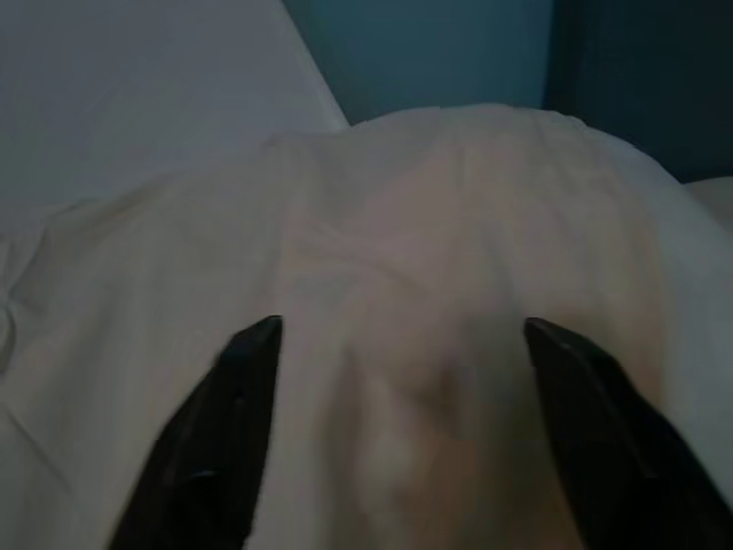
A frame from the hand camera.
Find the depth of the spot at pixel <606, 415>. Tell me briefly. -> I'd estimate 7.6 cm.
the spot at pixel <4, 285> vs the spot at pixel <394, 352>, which is further away
Tell me briefly. -> The spot at pixel <4, 285> sits farther back.
what depth is the spot at pixel <387, 312> at
Tell me briefly. -> Looks like 16.7 cm.
what's the real distance the spot at pixel <403, 505> to the spot at pixel <387, 312>
Tell me briefly. -> They're about 6.3 cm apart.
I'm trying to tell which is farther from the camera, the spot at pixel <403, 505> or the spot at pixel <367, 338>. Tell me briefly. -> The spot at pixel <367, 338> is deeper.
From this vantage point, how far off is the spot at pixel <393, 241>? Tell me briefly. -> Estimated at 18.0 cm.
